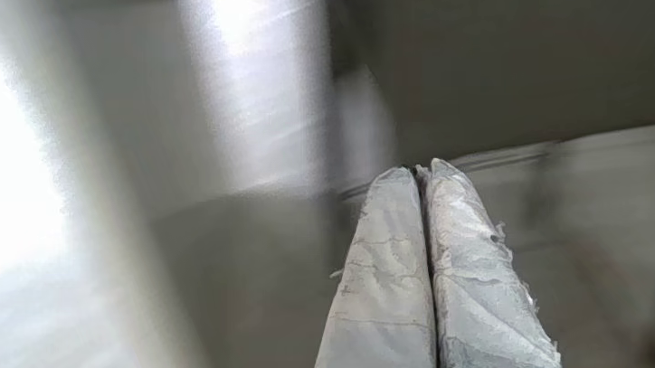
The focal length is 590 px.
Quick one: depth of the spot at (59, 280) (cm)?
~108.5 cm.
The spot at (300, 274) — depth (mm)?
~1038 mm.
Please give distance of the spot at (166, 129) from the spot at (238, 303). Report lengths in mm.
~385 mm.
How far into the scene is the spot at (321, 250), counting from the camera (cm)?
~109.3 cm.
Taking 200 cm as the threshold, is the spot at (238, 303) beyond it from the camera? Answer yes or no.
No.
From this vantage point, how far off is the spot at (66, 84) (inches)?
~16.5 in.
